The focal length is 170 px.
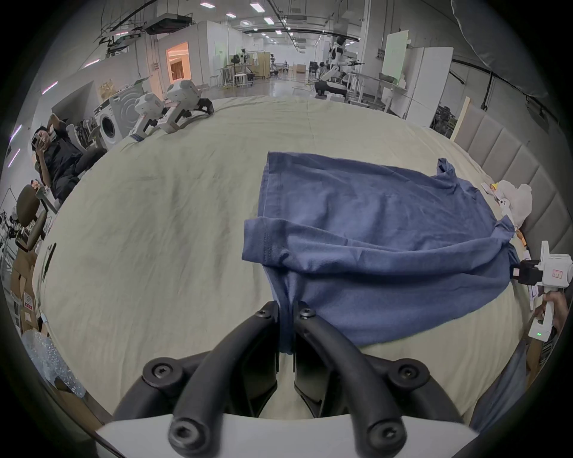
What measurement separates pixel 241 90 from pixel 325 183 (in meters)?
4.964

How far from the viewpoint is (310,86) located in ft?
11.576

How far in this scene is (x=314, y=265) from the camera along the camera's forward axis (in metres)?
0.143

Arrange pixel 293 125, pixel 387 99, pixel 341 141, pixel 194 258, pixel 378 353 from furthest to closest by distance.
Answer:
pixel 387 99, pixel 293 125, pixel 341 141, pixel 194 258, pixel 378 353

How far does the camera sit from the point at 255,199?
0.737 feet

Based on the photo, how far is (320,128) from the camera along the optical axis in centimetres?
40.2

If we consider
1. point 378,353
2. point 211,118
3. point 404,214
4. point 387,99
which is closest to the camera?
point 378,353

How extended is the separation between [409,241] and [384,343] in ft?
0.442

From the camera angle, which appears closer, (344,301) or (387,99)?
(344,301)

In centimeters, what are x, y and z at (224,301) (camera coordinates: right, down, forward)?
(-6.0, 6.9, 14.5)

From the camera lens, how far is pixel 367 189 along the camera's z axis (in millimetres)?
249

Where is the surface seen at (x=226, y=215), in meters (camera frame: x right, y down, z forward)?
(-0.077, -0.018, 0.207)

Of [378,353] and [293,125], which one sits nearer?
[378,353]

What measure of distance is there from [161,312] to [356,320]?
19.5cm

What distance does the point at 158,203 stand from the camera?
0.220 m

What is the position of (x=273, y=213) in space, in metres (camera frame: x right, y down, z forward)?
(-0.017, -0.020, 0.209)

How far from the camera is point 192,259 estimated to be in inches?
6.63

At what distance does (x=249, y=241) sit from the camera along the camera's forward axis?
0.486 feet

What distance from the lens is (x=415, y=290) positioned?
0.148m

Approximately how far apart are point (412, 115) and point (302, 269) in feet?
11.912

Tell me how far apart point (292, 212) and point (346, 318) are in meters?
0.137

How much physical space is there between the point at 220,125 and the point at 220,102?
401 millimetres

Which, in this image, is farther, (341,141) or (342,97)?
(342,97)
